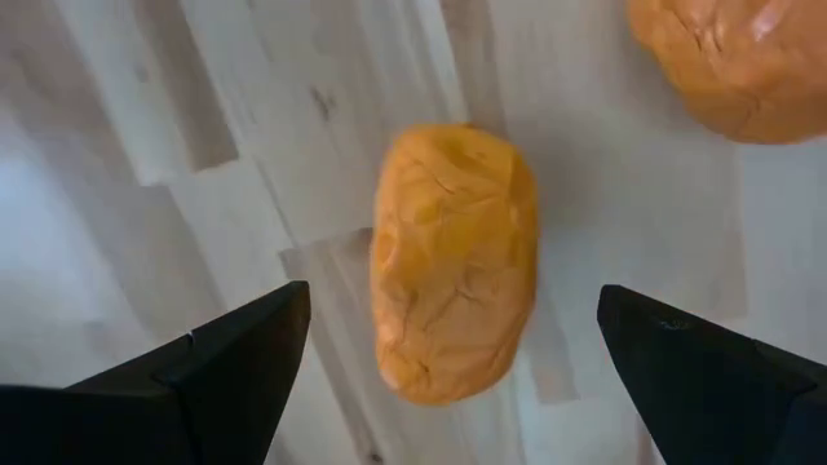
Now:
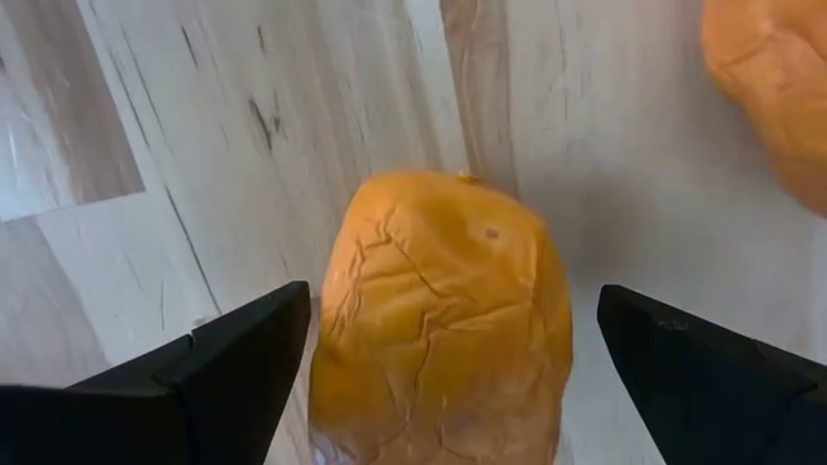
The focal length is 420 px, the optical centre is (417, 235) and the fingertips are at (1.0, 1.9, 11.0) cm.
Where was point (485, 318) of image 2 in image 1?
[479, 204]
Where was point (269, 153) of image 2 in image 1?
[326, 123]
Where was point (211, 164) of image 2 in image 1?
[286, 135]
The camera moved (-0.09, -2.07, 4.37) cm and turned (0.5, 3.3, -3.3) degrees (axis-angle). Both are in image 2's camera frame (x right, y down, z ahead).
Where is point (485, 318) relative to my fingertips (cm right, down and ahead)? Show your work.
Same point in image 1: (479, 204)
Lens distortion: small
Corrected for the turn = (479, 204) rotated by (-0.5, -3.3, 3.3) degrees = (456, 211)
Disparity in y = 211 − 318 = -107 px
Pixels from centre = 211 − 235 = -24 px
Depth = (focal length × move down − pixels from centre × move ahead) / disparity = (420 × (-2.07) − (-24) × 4.37) / (-107) = (-869.4 − (-104.88)) / (-107) = -764.52 / (-107) = 7.1 cm
Right of the camera = (x − centre x) × depth / focal length = (485 − 417) × 7.1 / 420 = 1.1 cm
Down from the camera = (y − centre y) × depth / focal length = (318 − 235) × 7.1 / 420 = 1.4 cm
Offset = (right, down, depth) − fingertips = (1.1, 1.4, 7.1) − (1.0, 1.9, 11.0) = (0.1, -0.5, -3.9) cm
Between the fingers? maybe
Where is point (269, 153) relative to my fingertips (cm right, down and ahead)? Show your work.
Same point in image 1: (326, 123)
Lens distortion: small
Corrected for the turn = (326, 123) rotated by (-0.5, -3.3, 3.3) degrees = (307, 120)
Disparity in x = 307 − 269 = 38 px
Pixels from centre = 307 − 417 = -110 px
Depth = (focal length × move right − pixels from centre × move ahead) / disparity = (420 × (-0.09) − (-110) × 4.37) / 38 = (-37.8 − (-480.7)) / 38 = 442.9 / 38 = 11.7 cm
Right of the camera = (x − centre x) × depth / focal length = (269 − 417) × 11.7 / 420 = -4.1 cm
Down from the camera = (y − centre y) × depth / focal length = (153 − 235) × 11.7 / 420 = -2.3 cm
Offset = (right, down, depth) − fingertips = (-4.1, -2.3, 11.7) − (1.0, 1.9, 11.0) = (-5.1, -4.2, 0.7) cm
Between the fingers? no
